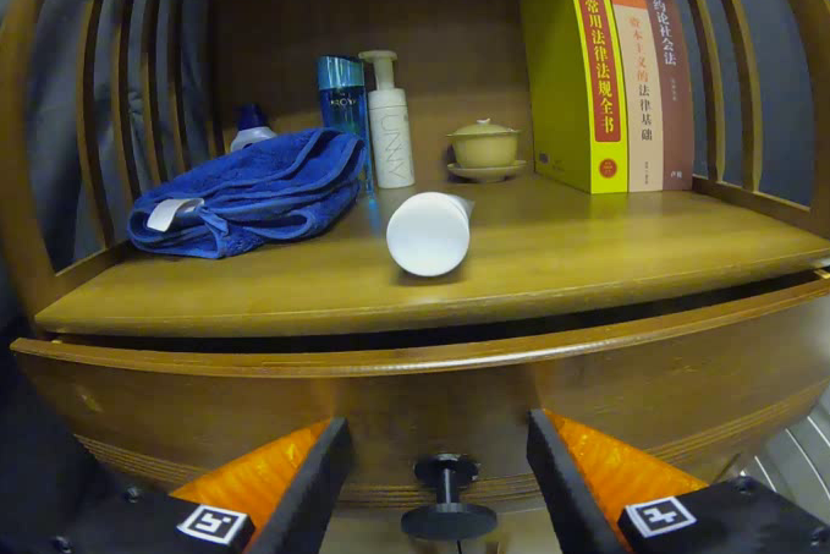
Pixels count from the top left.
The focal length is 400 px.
Question: Would the cup at (430, 221) make it through a 1.7 centimetres-wide passage? (Y/N)
Answer: N

Question: Estimate the real-world distance between the blue towel at (278, 188) and the white pump bottle at (386, 99). [cm] Roughly is fine. Say it as you would aloud.
Answer: twenty-three centimetres

Question: Depth-wise, which is further back, the cup at (430, 221) or the white pump bottle at (386, 99)?
Answer: the white pump bottle

